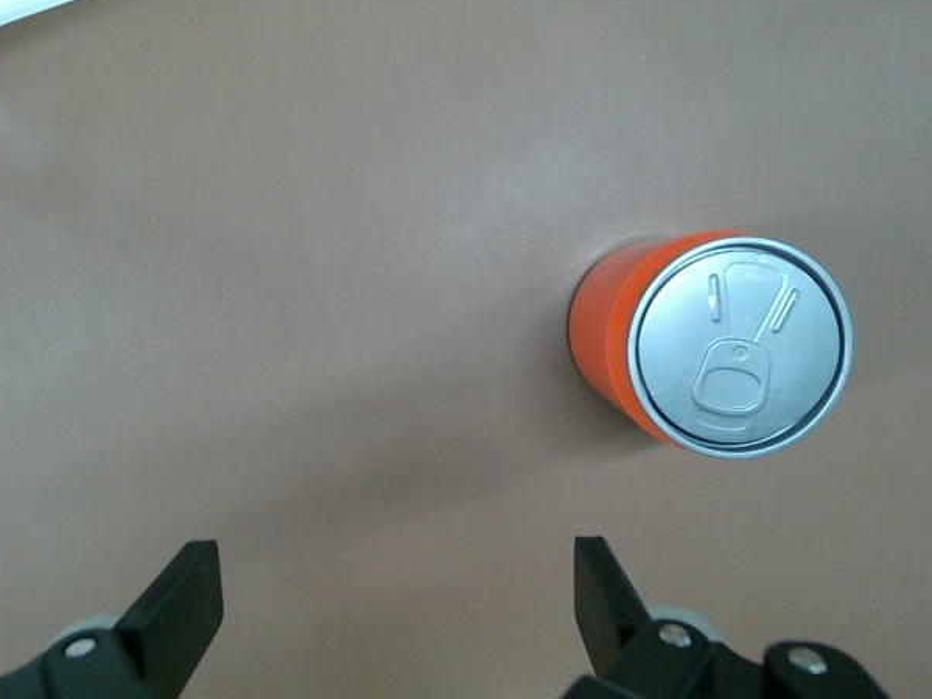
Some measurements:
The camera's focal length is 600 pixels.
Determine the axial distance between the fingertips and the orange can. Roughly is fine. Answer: About 11 inches
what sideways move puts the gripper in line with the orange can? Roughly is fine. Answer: 9 inches to the right
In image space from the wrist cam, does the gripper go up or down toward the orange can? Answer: Up
